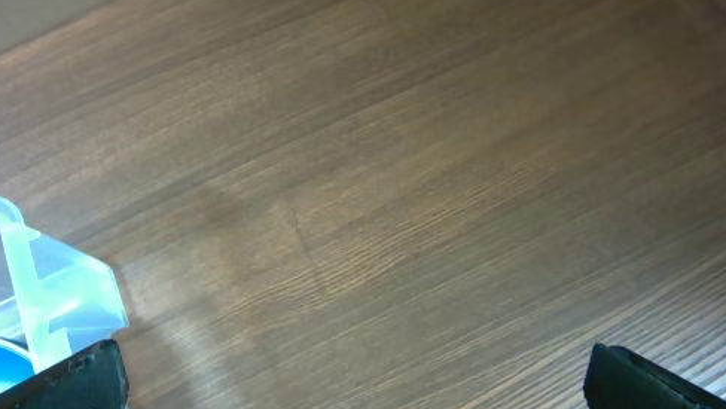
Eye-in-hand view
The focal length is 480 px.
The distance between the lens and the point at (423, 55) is 17.9 inches.
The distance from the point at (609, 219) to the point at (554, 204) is 1.8 inches.
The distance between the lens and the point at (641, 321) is 15.0 inches.
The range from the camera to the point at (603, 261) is 15.5 inches.
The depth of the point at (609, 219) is 15.9 inches.
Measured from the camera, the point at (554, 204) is 16.1 inches away.
